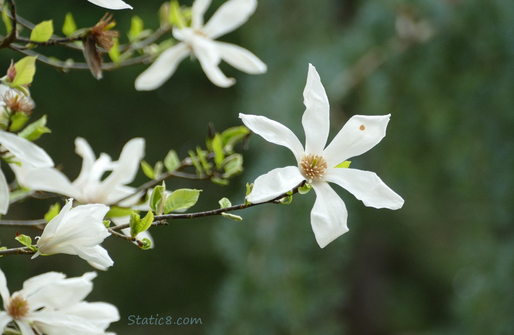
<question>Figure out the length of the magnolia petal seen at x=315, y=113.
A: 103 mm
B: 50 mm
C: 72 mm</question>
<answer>B</answer>
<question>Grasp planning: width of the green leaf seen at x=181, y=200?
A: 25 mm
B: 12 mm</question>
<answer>B</answer>
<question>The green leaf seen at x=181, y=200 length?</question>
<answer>23 mm</answer>
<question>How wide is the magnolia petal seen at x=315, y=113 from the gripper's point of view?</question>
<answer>14 mm</answer>
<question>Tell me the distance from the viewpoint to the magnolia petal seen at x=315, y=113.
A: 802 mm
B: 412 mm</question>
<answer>B</answer>
